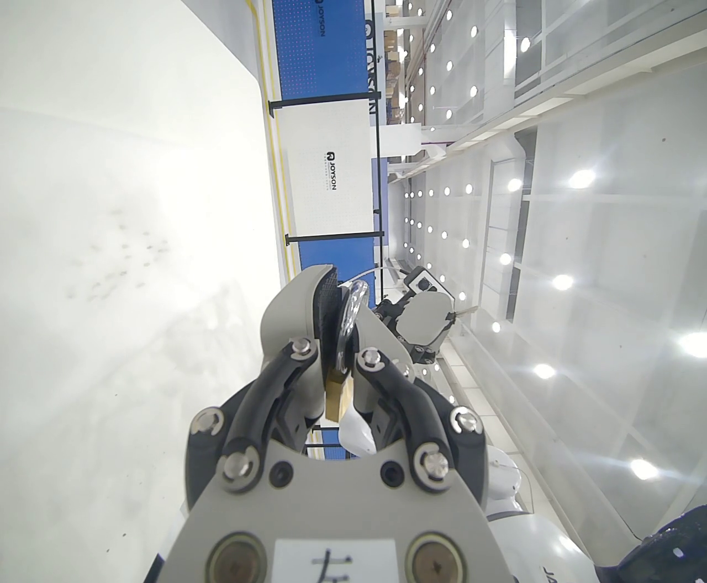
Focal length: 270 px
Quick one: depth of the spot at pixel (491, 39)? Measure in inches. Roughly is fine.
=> Around 186 in.
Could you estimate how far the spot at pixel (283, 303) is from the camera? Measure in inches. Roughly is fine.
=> Around 4 in.
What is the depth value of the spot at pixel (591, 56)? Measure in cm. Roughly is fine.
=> Around 322 cm.
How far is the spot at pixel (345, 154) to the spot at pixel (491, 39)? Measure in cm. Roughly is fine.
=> Around 489 cm.
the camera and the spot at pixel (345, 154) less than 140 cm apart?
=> Nope.
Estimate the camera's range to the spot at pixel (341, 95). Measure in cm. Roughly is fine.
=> Around 258 cm.
